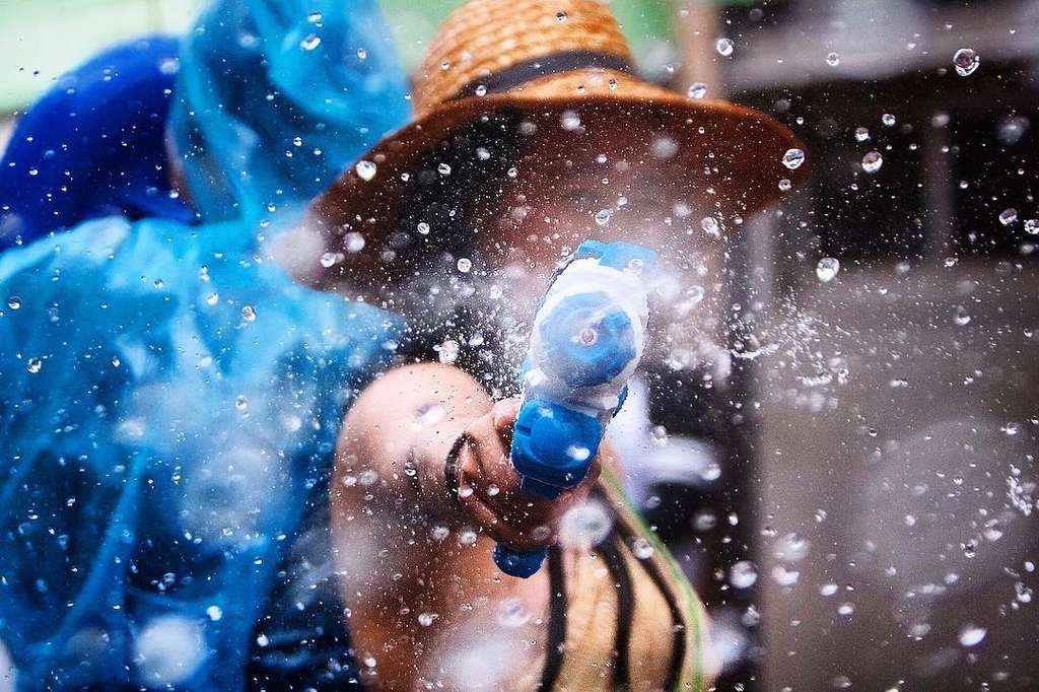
How long is the woven straw hat brim at pixel (595,97) physically?
=> It measures roughly 13.4 in.
Estimate how far from the lens the woven straw hat brim at pixel (595,97) is.
=> Depth: 26.8 in.
